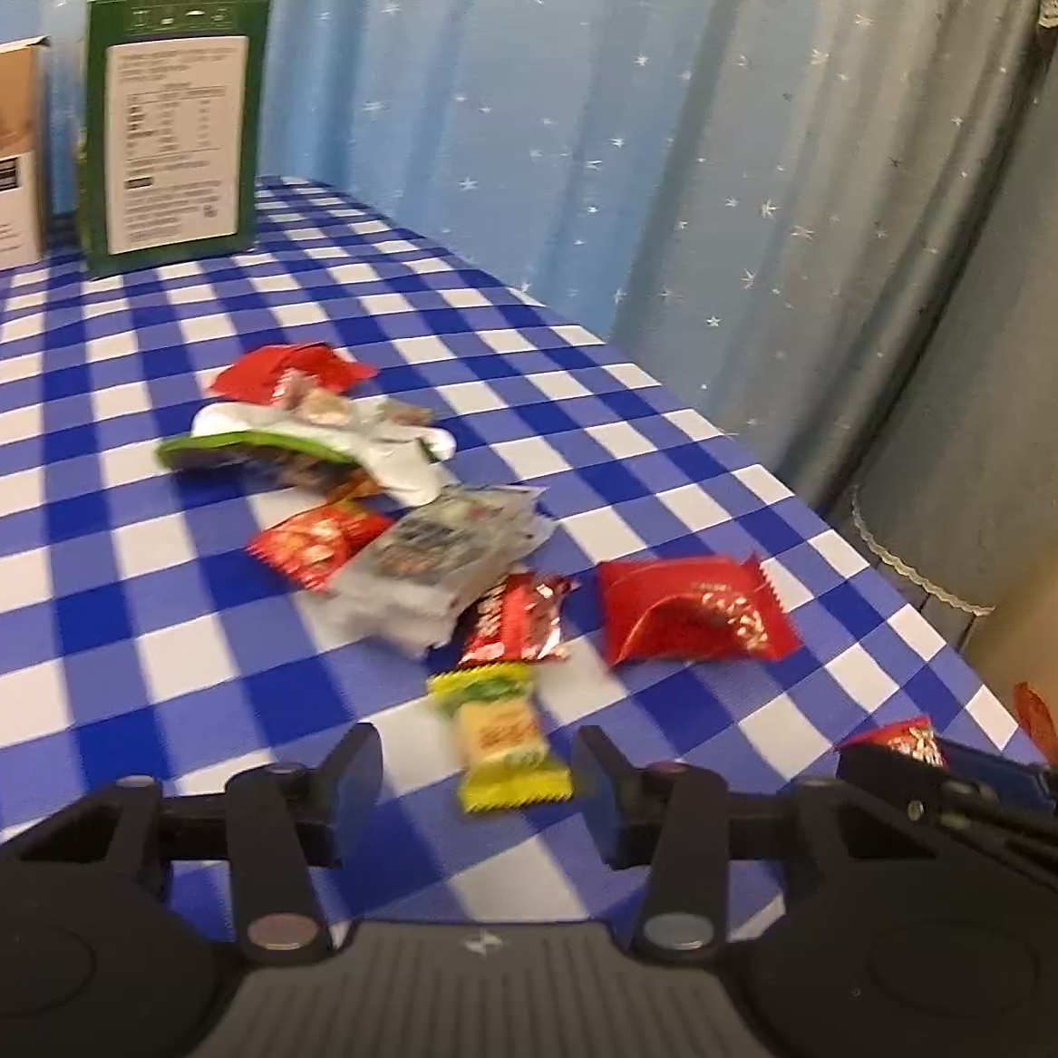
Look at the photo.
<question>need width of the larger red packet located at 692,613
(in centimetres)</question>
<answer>3.6</answer>
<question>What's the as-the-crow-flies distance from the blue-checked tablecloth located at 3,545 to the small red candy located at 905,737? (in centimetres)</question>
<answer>31.0</answer>
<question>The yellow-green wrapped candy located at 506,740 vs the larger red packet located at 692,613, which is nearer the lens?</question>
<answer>yellow-green wrapped candy</answer>
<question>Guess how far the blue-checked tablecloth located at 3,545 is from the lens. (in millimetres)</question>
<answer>208</answer>
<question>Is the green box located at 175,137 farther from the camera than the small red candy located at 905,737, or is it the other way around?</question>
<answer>green box</answer>
